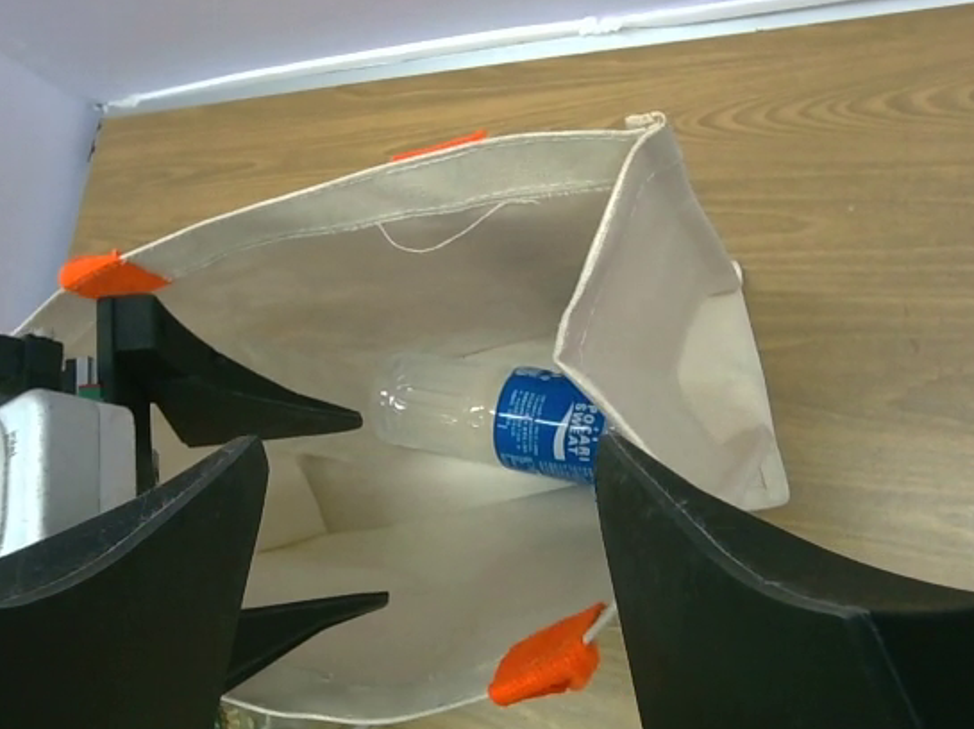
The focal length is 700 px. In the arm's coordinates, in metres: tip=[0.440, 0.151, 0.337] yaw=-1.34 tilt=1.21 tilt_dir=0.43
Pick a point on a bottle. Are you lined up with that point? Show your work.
Bottle: at (524, 418)
Where the gripper would land, going straight down: (693, 523)
Error right in the picture ≈ -0.079 m
Error up in the picture ≈ 0.061 m
Picture right, in the arm's axes = (cos(yaw), sin(yaw)) = (cos(-1.34), sin(-1.34)) = (0.229, -0.973)
Picture up, in the arm's axes = (-sin(yaw), cos(yaw)) = (0.973, 0.229)
Move = error right × picture right + error up × picture up = -0.079 × (0.229, -0.973) + 0.061 × (0.973, 0.229) = (0.041, 0.091) m
Target = tip + move = (0.440, 0.151) + (0.041, 0.091) = (0.481, 0.242) m
Length of the move = √(0.041² + 0.091²) = 0.100 m
Lined up (within 0.02 m)? 0.100 ≥ 0.02, so no
